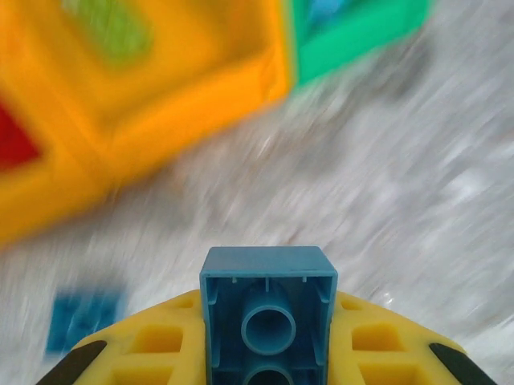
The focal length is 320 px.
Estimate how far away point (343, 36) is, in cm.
19.2
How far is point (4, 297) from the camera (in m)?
0.172
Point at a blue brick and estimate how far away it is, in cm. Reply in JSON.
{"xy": [268, 297], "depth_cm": 7.3}
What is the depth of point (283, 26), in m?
0.165
